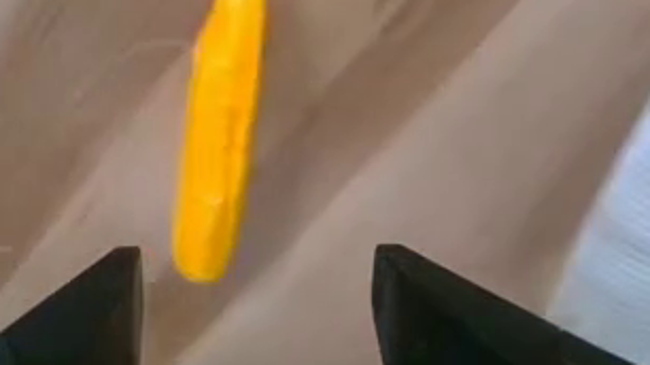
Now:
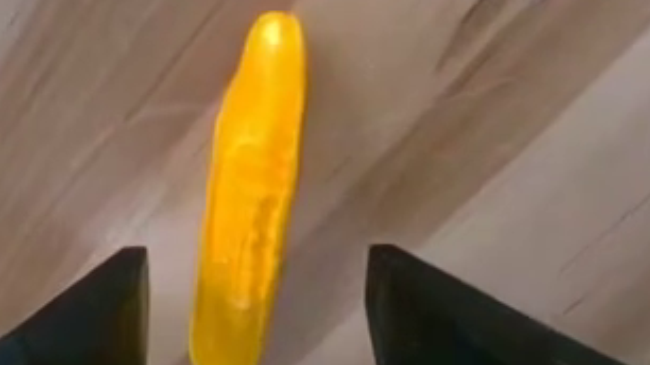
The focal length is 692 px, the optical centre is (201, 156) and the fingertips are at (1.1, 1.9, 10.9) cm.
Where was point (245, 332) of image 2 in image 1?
[219, 225]
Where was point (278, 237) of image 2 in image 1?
[246, 142]
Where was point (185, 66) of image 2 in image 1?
[170, 8]
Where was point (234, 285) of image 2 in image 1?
[210, 184]
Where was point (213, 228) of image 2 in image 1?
[193, 138]
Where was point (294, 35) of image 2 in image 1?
out of view
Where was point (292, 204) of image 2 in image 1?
[256, 115]
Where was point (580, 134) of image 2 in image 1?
[494, 64]
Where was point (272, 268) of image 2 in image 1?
[242, 168]
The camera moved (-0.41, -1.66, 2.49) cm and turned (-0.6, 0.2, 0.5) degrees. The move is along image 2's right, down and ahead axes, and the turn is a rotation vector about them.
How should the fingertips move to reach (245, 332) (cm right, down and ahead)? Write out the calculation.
Match in image 1: (219, 225)
Lens distortion: small
Without the rotation = (219, 225) rotated by (0.6, -0.2, -0.5) degrees = (217, 218)
Parallax in y = 218 − 332 = -114 px
Pixels from centre = 218 − 156 = 62 px
Depth = (focal length × move down − pixels from centre × move ahead) / parallax = (692 × (-1.66) − 62 × 2.49) / (-114) = (-1148.72 − 154.38) / (-114) = -1303.1 / (-114) = 11.4 cm
Right of the camera = (x − centre x) × depth / focal length = (245 − 201) × 11.4 / 692 = 0.7 cm
Down from the camera = (y − centre y) × depth / focal length = (332 − 156) × 11.4 / 692 = 2.9 cm
Offset = (right, down, depth) − fingertips = (0.7, 2.9, 11.4) − (1.1, 1.9, 10.9) = (-0.4, 1.0, 0.5) cm
Between the fingers? maybe
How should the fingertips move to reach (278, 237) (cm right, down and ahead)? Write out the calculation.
Match in image 1: (246, 142)
Lens distortion: small
Without the rotation = (246, 142) rotated by (0.6, -0.2, -0.5) degrees = (243, 134)
Parallax in y = 134 − 237 = -103 px
Pixels from centre = 134 − 156 = -22 px
Depth = (focal length × move down − pixels from centre × move ahead) / parallax = (692 × (-1.66) − (-22) × 2.49) / (-103) = (-1148.72 − (-54.78)) / (-103) = -1093.94 / (-103) = 10.6 cm
Right of the camera = (x − centre x) × depth / focal length = (278 − 201) × 10.6 / 692 = 1.2 cm
Down from the camera = (y − centre y) × depth / focal length = (237 − 156) × 10.6 / 692 = 1.2 cm
Offset = (right, down, depth) − fingertips = (1.2, 1.2, 10.6) − (1.1, 1.9, 10.9) = (0.1, -0.7, -0.3) cm
Between the fingers? yes
